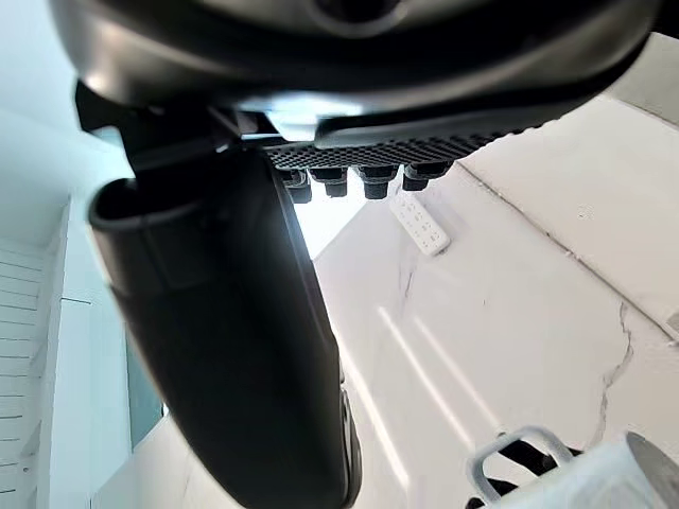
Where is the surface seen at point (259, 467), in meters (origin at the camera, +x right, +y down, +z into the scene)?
(-0.017, 0.040, 0.061)

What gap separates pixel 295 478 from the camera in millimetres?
67

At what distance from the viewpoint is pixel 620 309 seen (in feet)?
1.764

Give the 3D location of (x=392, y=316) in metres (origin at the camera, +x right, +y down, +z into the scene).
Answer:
(0.117, 0.147, 0.823)

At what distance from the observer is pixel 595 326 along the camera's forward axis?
0.553m

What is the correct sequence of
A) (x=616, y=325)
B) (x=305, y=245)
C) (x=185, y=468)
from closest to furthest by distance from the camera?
1. (x=305, y=245)
2. (x=616, y=325)
3. (x=185, y=468)

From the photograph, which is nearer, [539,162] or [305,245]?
[305,245]

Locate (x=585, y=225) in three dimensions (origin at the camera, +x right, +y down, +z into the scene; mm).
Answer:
(446, -63, 601)

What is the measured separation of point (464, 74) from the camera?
0.048 m

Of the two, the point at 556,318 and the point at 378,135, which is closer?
the point at 378,135

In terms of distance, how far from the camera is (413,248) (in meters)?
0.837

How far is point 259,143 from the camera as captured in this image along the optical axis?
7.9 cm

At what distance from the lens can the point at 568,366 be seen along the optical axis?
0.561 m

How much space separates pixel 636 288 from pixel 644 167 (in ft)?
0.722

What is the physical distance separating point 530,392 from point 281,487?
25.85 inches

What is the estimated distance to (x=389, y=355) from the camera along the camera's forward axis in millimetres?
796

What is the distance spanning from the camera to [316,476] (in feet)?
0.229

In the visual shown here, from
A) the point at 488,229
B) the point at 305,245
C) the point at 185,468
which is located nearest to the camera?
the point at 305,245

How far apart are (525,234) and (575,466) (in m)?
0.601

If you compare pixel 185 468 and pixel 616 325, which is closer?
pixel 616 325

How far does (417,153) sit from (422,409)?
0.726 meters

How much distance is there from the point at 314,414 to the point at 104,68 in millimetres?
69

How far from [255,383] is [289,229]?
0.028m
